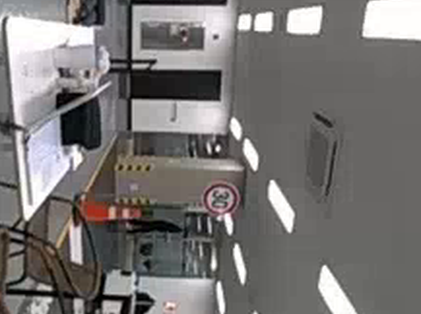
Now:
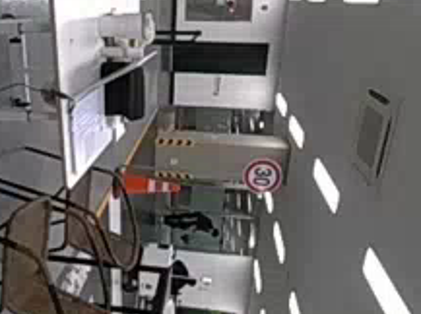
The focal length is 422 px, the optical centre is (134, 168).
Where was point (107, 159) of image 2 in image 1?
[65, 188]
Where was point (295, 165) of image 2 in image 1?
[251, 187]
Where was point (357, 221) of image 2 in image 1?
[313, 239]
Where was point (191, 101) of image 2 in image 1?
[148, 127]
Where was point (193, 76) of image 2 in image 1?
[149, 103]
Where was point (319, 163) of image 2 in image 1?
[273, 185]
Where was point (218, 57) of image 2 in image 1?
[173, 83]
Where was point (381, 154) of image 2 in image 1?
[329, 174]
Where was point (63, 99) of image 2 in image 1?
[17, 131]
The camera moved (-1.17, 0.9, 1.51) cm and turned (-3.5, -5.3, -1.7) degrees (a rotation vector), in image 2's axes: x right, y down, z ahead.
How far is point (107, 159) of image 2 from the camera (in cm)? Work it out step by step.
Same point in image 1: (65, 188)
Lens distortion: small
Without the rotation = (65, 188) rotated by (3.5, 5.3, 1.7) degrees = (104, 161)
Shift in x = 104 - 107 = -3 px, too small to triangulate
Estimated depth: about 514.4 cm
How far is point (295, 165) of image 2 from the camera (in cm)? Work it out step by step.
Same point in image 1: (251, 187)
Lens distortion: small
Without the rotation = (251, 187) rotated by (3.5, 5.3, 1.7) degrees = (294, 166)
Shift in x = 294 - 295 = -1 px, too small to triangulate
Estimated depth: about 736.5 cm
